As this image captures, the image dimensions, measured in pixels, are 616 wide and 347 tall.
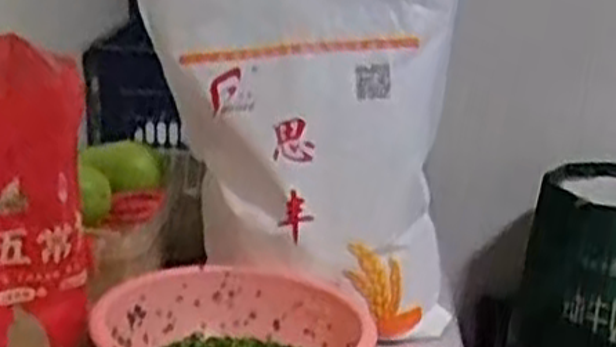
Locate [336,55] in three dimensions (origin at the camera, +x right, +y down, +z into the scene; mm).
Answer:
(35, -144, 1216)

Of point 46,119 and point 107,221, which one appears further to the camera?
point 107,221

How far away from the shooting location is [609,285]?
1877 mm

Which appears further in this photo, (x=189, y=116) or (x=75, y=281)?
(x=189, y=116)

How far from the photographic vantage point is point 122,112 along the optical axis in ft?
5.82

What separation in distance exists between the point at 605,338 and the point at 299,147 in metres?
1.06

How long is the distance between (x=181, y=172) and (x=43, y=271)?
0.69 m

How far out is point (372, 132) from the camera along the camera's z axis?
47.73 inches

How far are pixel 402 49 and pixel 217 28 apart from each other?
10.05 inches

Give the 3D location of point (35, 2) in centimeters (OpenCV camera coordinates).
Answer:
(-47.4, -29.8, 176.5)

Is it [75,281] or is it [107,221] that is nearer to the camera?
[75,281]

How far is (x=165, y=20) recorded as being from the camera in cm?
132.1

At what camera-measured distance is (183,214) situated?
162.8 cm

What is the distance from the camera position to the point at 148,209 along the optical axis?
1281 millimetres

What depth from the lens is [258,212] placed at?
4.105 feet

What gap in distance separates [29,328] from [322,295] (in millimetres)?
354

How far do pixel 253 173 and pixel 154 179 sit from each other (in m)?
0.19

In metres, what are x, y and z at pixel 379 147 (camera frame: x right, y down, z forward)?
(0.087, -0.032, 1.212)

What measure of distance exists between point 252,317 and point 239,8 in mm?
396

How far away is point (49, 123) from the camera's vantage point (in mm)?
996

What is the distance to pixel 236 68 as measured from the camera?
4.060ft
